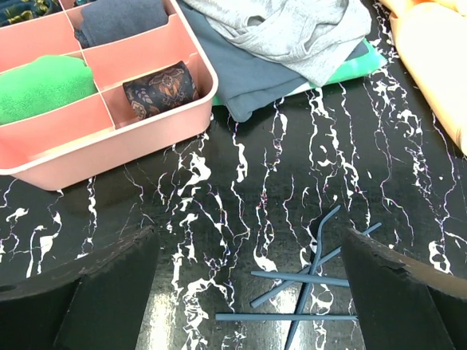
### The grey cloth @ (308, 36) — how far ahead of the fingertips along the approach axis? Measure in cm. Use a full sentence.
The gripper's remaining advance to be level with the grey cloth @ (308, 36) is 32.5 centimeters.

### How far left/right must the TCP travel to sit in line with the grey cloth @ (308, 36)? Measure in cm. Use a full sentence.
The left/right gap between the gripper fingers and the grey cloth @ (308, 36) measures 6.7 centimeters to the right.

### The gripper must shift which way to line up with the pink tray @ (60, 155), left or right? Use a full sentence.
The side of the gripper that the pink tray is on is the left.

### distance from fingertips to the green cloth @ (50, 83)? Measure in cm. Use a full sentence.
Right now, the green cloth @ (50, 83) is 28.9 centimeters from the gripper tips.

### How far to go forward till I'm level with the pink tray? Measure in cm. Use a full sentence.
The gripper's remaining advance to be level with the pink tray is 13.3 centimeters.

